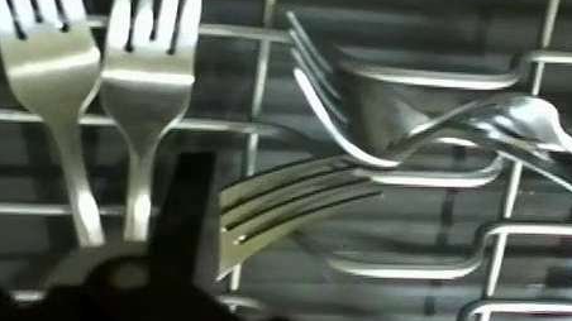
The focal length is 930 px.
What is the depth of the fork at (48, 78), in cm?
27.0
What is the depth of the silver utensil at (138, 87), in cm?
27.9
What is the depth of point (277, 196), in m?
0.302
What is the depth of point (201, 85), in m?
0.296
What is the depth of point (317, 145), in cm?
30.8
